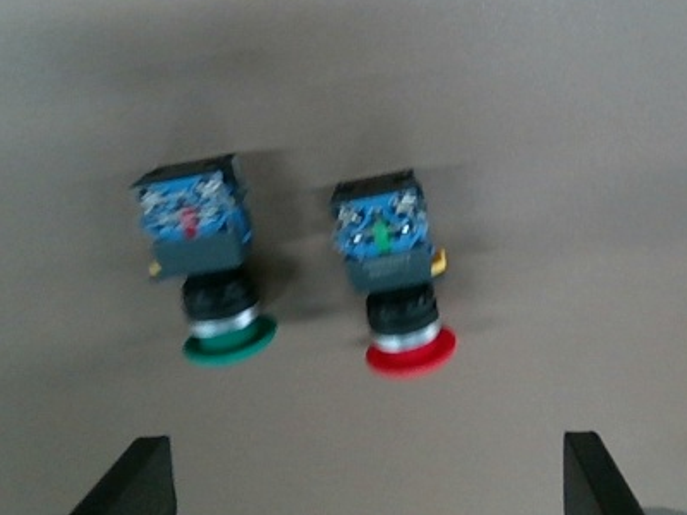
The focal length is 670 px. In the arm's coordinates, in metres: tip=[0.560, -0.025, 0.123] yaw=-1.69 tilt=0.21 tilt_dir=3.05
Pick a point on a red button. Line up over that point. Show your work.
Red button: at (406, 284)
Going straight down, the gripper lands at: (380, 273)
Gap right in the picture: about 0.011 m
Gap up in the picture: about -0.005 m
Picture right, in the arm's axes = (cos(yaw), sin(yaw)) = (cos(-1.69), sin(-1.69)) = (-0.119, -0.993)
Picture up, in the arm's axes = (-sin(yaw), cos(yaw)) = (0.993, -0.119)
Move = gap right * picture right + gap up * picture up = 0.011 * (-0.119, -0.993) + (-0.005) * (0.993, -0.119) = (-0.006, -0.010) m
Target = tip + move = (0.560, -0.025) + (-0.006, -0.010) = (0.554, -0.035) m
Length of the move = sqrt((-0.006)^2 + (-0.010)^2) = 0.012 m
Lined up before the move (within 0.02 m)? 0.012 < 0.02, so yes
